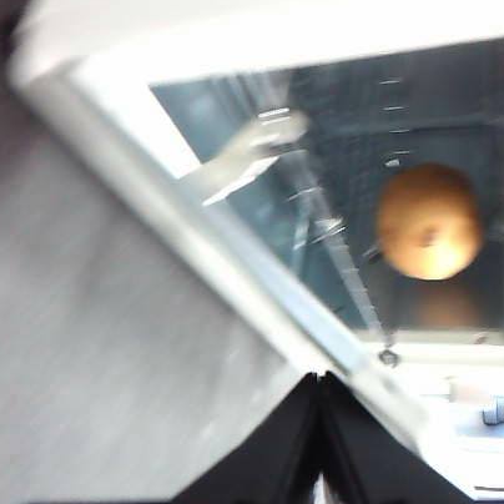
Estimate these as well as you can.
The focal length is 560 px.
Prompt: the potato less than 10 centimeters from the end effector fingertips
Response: No

